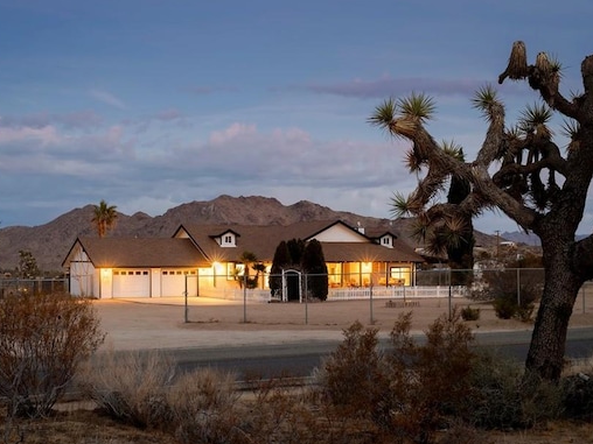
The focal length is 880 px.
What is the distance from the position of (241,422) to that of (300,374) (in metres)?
8.05

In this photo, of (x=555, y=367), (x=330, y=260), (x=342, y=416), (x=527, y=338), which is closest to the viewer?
(x=342, y=416)

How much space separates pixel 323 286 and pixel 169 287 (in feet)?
47.2

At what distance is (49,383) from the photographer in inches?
480

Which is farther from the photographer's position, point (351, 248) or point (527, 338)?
point (351, 248)

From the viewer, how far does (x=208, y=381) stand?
12.5 m

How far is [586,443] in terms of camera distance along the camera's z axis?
37.4ft

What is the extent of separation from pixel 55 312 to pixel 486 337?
19764 mm

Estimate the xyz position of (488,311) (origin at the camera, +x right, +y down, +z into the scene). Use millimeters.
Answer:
(9187, 4303, 42505)

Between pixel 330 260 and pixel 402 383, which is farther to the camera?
pixel 330 260

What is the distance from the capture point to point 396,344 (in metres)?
11.5

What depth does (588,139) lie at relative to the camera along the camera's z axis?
47.4 feet

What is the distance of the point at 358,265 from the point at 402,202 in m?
46.8

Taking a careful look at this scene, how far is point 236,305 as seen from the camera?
164 feet

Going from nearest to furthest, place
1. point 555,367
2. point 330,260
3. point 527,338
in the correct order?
point 555,367 → point 527,338 → point 330,260

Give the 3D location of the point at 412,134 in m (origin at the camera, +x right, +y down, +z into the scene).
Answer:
(2.03, -1.53, 15.54)

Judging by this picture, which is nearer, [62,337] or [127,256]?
[62,337]

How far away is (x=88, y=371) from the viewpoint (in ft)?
44.2

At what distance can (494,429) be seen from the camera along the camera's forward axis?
40.3 feet

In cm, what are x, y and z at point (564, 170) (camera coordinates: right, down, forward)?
(455, -87, 1512)

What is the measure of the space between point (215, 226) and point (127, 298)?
458 inches

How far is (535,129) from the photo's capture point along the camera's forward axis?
17.1 metres

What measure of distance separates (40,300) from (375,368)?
4.63m
